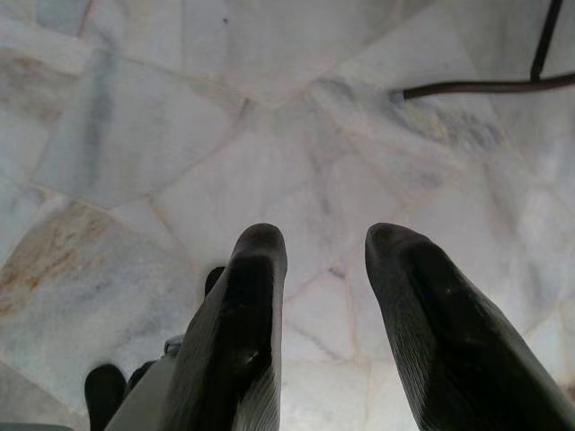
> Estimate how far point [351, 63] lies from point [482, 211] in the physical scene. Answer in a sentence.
Between point [482, 211] and point [351, 63], the distance is 41.3 cm.
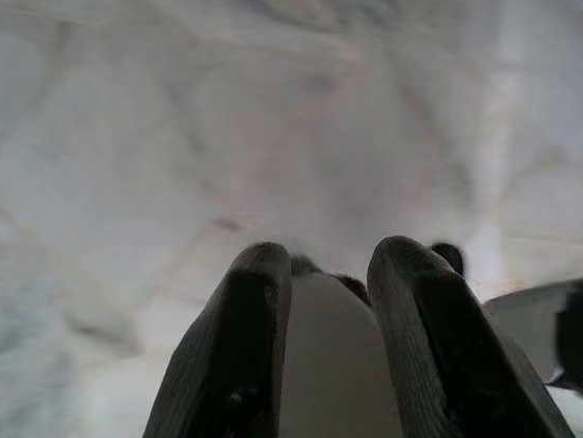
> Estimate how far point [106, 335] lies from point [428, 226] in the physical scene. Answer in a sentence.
Between point [428, 226] and point [106, 335], the distance is 51.8 cm.
